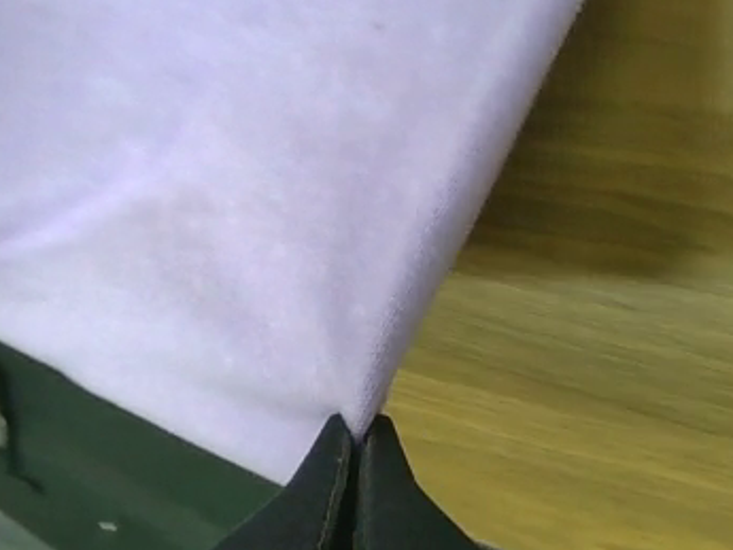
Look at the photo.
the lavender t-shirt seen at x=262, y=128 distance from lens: 9.5 inches
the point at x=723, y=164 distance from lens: 7.1 inches
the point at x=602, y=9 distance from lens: 7.4 inches
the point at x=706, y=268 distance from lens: 7.5 inches
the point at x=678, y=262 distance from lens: 7.6 inches
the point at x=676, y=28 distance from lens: 7.0 inches
